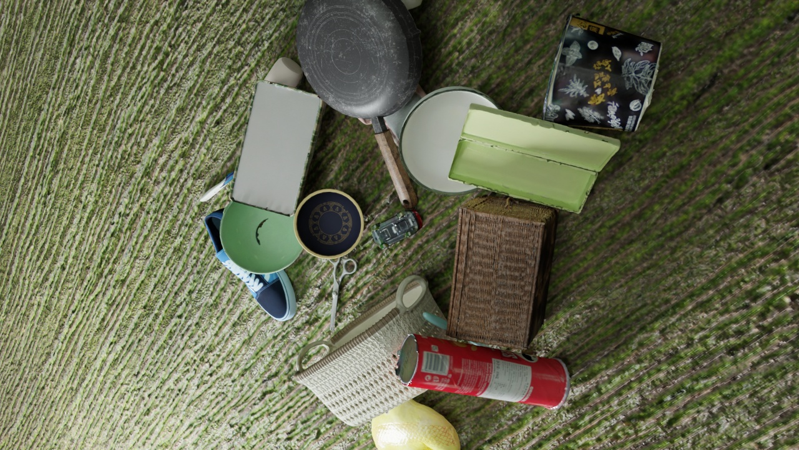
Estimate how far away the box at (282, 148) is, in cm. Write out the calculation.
Edges: (291, 87), (262, 209)
Actual size across the line of sight ≈ 20.3 cm
Size in the image = √((291 - 262)² + (209 - 87)²) = 125 px
Focal length ≈ 570 px
Distance = focal length · actual size / size in the image = 570 · 20.3 / 125 = 92.6 cm
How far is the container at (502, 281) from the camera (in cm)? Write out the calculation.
Edges: (511, 197), (490, 345)
Actual size across the line of sight ≈ 20.6 cm
Size in the image = √((511 - 490)² + (345 - 197)²) = 149 px
Distance = focal length · actual size / size in the image = 570 · 20.6 / 149 = 78.8 cm
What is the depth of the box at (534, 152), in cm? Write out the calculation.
Edges: (459, 141), (597, 176)
Actual size across the line of sight ≈ 18.2 cm
Size in the image = √((597 - 459)² + (176 - 141)²) = 142 px
Distance = focal length · actual size / size in the image = 570 · 18.2 / 142 = 73.1 cm
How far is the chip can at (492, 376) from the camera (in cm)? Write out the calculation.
Edges: (396, 359), (569, 387)
Actual size across the line of sight ≈ 23.8 cm
Size in the image = √((569 - 396)² + (387 - 359)²) = 175 px
Distance = focal length · actual size / size in the image = 570 · 23.8 / 175 = 77.5 cm
